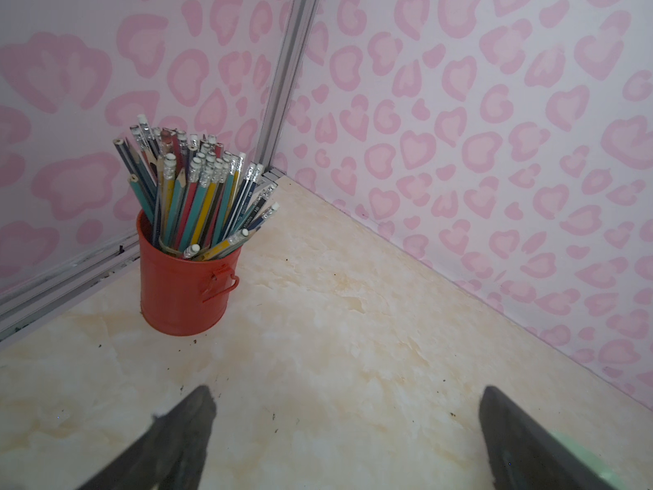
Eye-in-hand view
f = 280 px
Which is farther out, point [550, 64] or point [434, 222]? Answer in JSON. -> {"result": "point [434, 222]"}
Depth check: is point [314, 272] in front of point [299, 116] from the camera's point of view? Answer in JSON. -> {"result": true}
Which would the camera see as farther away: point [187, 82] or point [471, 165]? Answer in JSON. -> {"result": "point [471, 165]"}
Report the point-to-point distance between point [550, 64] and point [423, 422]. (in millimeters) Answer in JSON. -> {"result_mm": 548}
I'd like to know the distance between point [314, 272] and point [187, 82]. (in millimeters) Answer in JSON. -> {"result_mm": 315}
